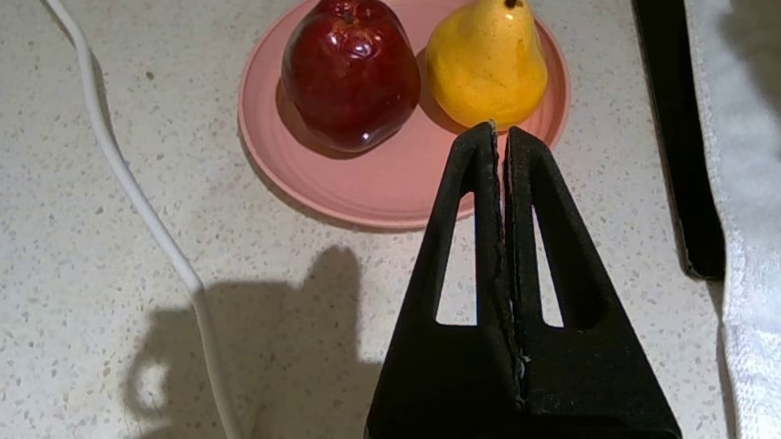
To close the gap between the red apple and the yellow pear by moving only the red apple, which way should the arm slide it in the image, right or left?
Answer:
right
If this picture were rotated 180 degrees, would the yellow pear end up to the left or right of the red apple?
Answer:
left
